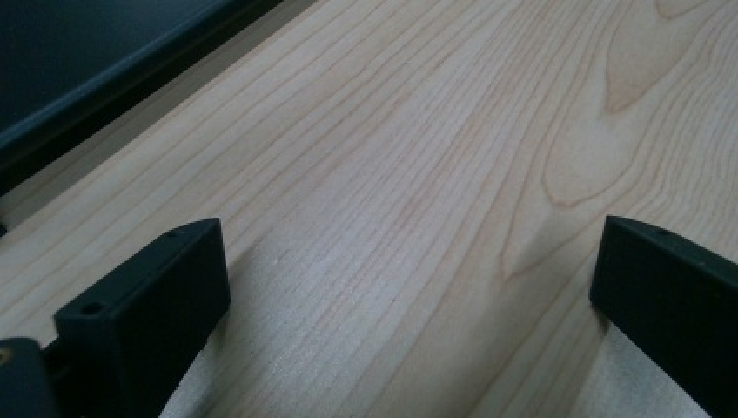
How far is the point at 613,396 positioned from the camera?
0.386 feet

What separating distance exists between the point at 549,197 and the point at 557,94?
56 millimetres

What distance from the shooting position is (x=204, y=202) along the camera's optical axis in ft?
0.48

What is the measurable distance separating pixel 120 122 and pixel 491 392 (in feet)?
0.60

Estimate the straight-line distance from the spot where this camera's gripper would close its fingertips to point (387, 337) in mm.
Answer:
37

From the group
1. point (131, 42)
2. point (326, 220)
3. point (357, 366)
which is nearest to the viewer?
point (357, 366)

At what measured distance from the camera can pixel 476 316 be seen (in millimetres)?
129

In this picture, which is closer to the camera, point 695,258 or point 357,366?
point 695,258

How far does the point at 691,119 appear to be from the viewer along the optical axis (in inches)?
6.55

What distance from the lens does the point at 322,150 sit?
6.25 inches

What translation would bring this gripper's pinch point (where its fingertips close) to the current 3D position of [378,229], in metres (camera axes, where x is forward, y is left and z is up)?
(0.029, 0.006, 0.000)

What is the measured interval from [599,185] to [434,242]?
0.240 ft

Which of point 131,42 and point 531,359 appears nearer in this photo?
point 531,359

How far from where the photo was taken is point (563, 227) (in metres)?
0.14

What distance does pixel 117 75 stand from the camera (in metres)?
0.16

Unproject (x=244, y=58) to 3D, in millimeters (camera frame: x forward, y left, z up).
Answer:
(183, 61, 73)

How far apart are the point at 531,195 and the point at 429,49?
0.09 metres

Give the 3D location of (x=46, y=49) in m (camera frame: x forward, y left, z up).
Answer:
(0.176, 0.152, 0.075)

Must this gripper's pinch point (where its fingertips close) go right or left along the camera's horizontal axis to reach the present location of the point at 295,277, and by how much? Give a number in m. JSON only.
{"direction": "left", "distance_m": 0.036}

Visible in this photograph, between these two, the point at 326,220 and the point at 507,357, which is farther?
the point at 326,220

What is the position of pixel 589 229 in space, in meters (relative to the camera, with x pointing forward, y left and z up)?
(0.143, -0.084, -0.007)

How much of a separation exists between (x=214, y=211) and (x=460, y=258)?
0.10 metres

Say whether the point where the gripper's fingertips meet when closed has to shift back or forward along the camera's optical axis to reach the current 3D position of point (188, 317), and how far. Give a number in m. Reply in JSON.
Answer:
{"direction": "back", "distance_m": 0.034}

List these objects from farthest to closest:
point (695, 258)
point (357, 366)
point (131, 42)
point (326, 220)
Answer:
1. point (131, 42)
2. point (326, 220)
3. point (357, 366)
4. point (695, 258)

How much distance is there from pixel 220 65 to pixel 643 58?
0.21 meters

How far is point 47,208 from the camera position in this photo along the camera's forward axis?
0.15m

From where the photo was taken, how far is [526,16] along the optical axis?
19.7cm
